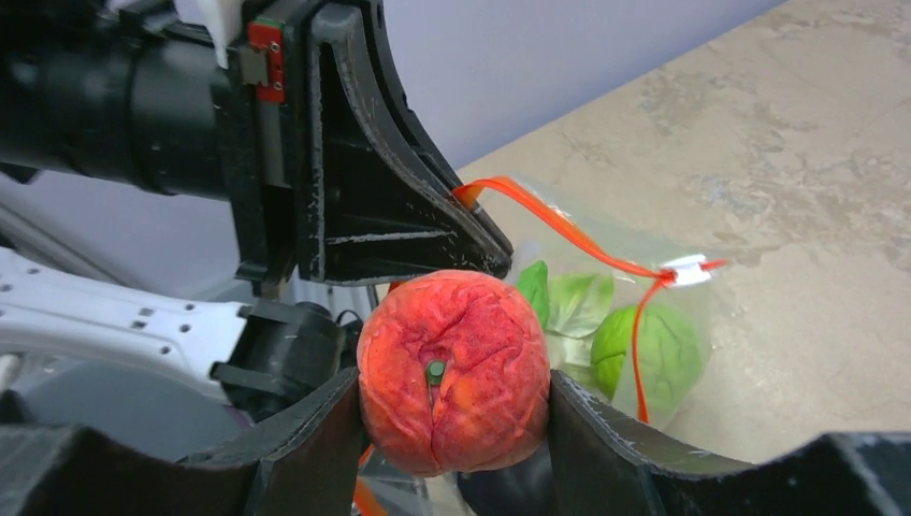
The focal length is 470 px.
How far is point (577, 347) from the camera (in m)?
0.33
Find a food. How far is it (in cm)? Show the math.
Pixel: (453, 323)
Edges: (442, 271), (464, 470)
Size in pixels = √((464 - 442)² + (470 - 271)²) = 200 px
Actual size ≈ 5.3 cm
Depth = focal length × actual size / size in pixels = 470 × 5.3 / 200 = 12.5 cm
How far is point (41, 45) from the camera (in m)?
0.14
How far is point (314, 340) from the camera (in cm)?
34.1
